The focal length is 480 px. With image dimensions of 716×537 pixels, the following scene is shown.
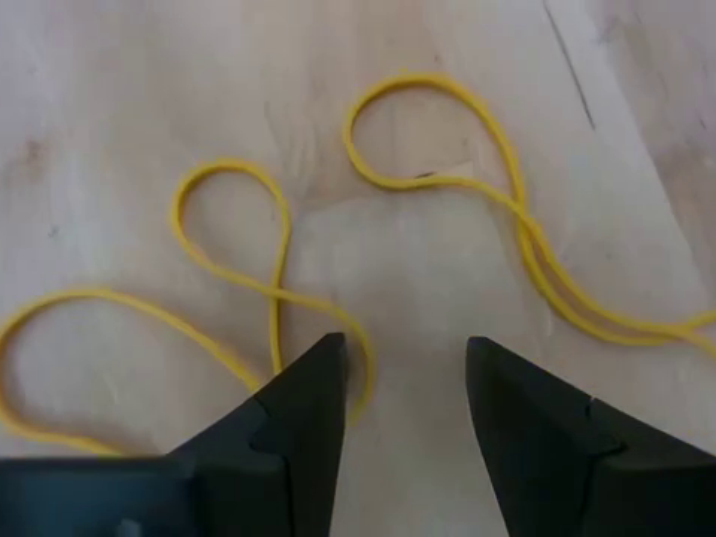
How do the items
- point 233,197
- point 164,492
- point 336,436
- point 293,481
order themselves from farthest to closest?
point 233,197
point 336,436
point 293,481
point 164,492

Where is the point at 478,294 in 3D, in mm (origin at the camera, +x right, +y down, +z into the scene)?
(28, 6, 113)

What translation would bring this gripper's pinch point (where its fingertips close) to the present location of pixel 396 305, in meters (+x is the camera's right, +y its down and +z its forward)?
(-0.003, -0.012, 0.002)

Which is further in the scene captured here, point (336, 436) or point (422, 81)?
point (422, 81)

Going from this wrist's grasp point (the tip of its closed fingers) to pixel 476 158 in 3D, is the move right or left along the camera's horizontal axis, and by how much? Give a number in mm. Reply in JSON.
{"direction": "right", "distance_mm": 17}

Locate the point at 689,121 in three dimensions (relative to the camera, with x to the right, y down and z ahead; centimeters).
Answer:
(8.6, -3.8, 12.3)

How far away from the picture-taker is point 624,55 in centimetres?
12.4

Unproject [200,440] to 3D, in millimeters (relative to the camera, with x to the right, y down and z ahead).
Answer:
(-20, 22, 62)

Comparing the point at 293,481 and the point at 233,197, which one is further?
the point at 233,197

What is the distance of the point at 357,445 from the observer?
0.107 m

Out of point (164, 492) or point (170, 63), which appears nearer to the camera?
point (164, 492)

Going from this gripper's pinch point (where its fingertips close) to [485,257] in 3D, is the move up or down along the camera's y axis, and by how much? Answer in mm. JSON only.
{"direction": "up", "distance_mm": 23}

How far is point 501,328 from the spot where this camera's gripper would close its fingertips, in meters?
0.023

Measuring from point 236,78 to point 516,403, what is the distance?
0.094 m

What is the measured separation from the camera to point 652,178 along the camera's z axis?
120 millimetres

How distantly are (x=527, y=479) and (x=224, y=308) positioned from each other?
70 millimetres

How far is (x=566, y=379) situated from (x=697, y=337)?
0.036 m

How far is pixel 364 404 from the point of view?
0.108m

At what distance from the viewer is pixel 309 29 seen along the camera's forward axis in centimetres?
11.8

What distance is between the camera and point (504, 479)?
0.084 meters

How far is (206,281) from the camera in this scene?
10.9 cm

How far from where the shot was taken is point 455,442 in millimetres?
109

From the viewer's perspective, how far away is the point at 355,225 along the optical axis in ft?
0.371

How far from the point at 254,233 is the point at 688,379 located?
0.110 m

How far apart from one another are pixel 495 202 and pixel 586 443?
0.068 metres

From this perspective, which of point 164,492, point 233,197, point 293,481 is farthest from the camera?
point 233,197
